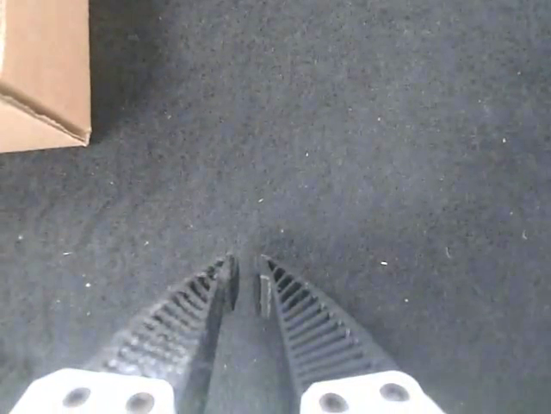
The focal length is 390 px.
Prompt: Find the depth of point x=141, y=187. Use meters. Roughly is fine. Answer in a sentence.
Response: The z-distance from the camera to point x=141, y=187 is 0.16 m.

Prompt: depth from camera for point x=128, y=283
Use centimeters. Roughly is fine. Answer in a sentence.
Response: The camera sees point x=128, y=283 at a depth of 16 cm.

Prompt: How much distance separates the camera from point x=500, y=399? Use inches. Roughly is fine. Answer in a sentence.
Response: Point x=500, y=399 sits 6 in from the camera.

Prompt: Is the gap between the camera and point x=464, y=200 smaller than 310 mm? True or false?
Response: True

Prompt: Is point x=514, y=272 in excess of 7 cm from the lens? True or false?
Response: True

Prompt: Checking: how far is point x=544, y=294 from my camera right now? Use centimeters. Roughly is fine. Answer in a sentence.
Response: The estimated depth of point x=544, y=294 from the camera is 15 cm.

